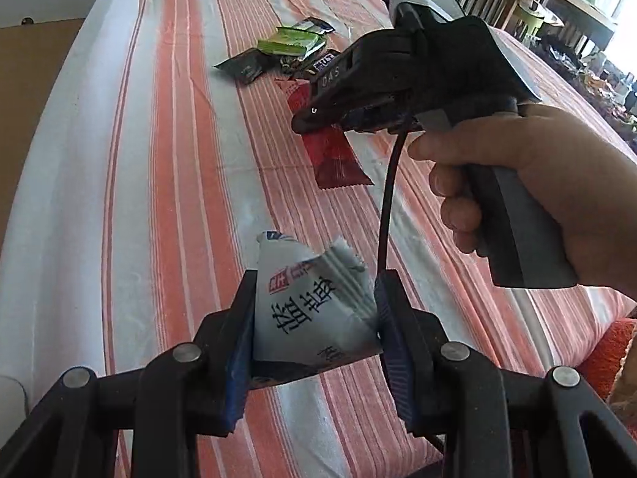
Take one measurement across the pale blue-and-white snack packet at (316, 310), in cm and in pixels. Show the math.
Real size: about 3.3 cm
Opposite edges: (255, 310), (376, 310)
Apparent size = 376 - 255 = 121 px
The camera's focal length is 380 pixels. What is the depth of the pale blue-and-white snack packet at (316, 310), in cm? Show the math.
Depth = focal length * real size / apparent size = 380 * 3.3 / 121 = 10.4 cm
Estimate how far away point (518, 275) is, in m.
0.139
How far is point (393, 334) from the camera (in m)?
0.087
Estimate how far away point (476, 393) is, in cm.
6.2
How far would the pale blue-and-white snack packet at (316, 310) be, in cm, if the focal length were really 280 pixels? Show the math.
Depth = focal length * real size / apparent size = 280 * 3.3 / 121 = 7.6 cm
